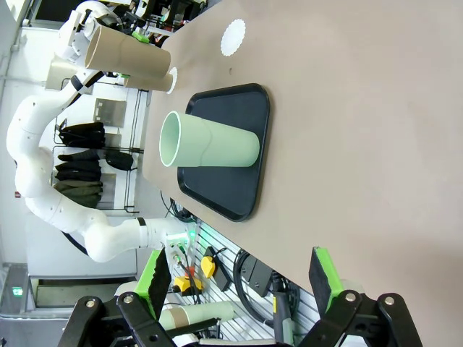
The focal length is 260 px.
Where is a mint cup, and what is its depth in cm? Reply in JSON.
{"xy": [193, 141], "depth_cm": 37.7}
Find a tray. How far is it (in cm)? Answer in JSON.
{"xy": [227, 189], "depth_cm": 54.5}
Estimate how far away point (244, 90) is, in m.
0.497
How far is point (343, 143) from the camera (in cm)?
32.6
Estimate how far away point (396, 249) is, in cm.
25.7
